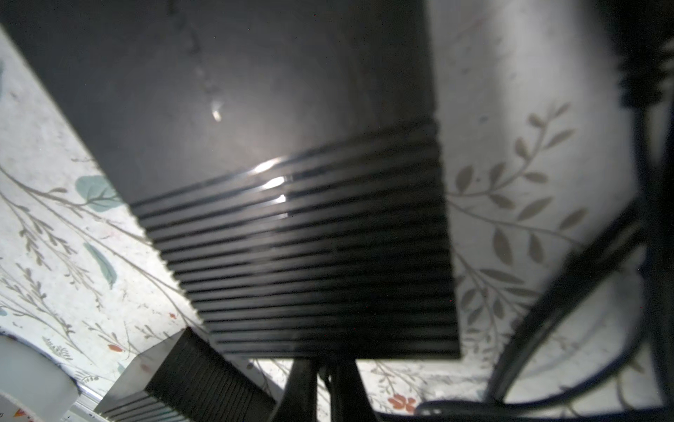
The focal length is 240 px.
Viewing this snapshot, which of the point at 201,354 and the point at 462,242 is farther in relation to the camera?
the point at 201,354

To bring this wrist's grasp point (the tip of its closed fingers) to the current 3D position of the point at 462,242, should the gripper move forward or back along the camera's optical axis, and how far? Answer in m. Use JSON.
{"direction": "back", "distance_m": 0.025}

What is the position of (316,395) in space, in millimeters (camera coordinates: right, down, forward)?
(-2, 49, 66)

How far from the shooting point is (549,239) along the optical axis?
6.4cm

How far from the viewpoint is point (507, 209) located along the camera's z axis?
0.206ft

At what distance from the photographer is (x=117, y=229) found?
3.86 inches

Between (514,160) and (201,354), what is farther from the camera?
(201,354)

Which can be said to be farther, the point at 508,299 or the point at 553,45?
the point at 508,299

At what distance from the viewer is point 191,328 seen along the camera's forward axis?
0.122 m

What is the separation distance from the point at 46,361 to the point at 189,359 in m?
0.169

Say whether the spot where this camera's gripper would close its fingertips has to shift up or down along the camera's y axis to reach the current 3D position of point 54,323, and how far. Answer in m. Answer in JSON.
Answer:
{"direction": "down", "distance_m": 0.021}

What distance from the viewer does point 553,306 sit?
0.071 metres

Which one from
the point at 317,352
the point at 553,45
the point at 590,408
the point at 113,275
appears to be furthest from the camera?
the point at 113,275

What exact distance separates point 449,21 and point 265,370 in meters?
0.152

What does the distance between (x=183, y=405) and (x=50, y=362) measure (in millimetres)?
173

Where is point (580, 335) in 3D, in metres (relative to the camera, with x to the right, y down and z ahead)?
(0.083, 0.039, 0.076)

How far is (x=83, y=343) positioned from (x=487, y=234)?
0.788 ft

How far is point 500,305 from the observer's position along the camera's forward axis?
77mm

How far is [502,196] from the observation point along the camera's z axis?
0.061 metres

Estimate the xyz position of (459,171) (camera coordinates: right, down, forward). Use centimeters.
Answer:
(3.5, -0.8, 6.1)

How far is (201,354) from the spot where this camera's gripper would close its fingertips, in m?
0.071

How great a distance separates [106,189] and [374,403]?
0.149 m

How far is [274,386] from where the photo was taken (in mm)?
132

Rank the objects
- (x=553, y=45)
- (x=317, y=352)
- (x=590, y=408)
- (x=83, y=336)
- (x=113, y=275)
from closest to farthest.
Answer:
(x=553, y=45) → (x=317, y=352) → (x=590, y=408) → (x=113, y=275) → (x=83, y=336)

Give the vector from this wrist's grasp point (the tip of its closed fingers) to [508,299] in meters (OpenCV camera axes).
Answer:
(0.060, -0.022, -0.019)

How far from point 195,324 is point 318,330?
0.085 meters

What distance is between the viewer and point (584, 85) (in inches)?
1.90
